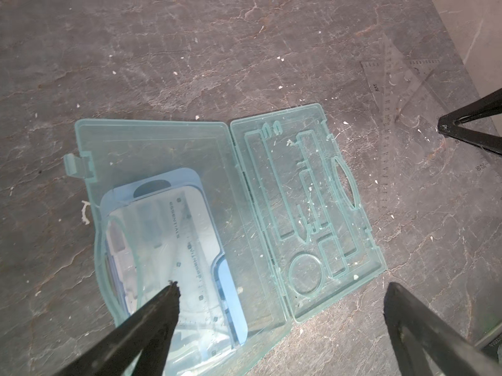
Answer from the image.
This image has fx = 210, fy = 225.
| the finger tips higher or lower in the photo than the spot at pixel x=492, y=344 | Higher |
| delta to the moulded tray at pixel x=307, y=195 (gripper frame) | Right: 37 mm / down: 69 mm / forward: 201 mm |
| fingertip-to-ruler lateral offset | Right: 236 mm |
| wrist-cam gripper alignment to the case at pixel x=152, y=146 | Left: 163 mm / up: 4 mm |
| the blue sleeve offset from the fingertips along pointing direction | 92 mm |
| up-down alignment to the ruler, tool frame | Up: 37 mm |
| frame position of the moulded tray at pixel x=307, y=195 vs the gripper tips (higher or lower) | Higher |
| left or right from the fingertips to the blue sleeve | Left |
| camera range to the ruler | 413 mm |
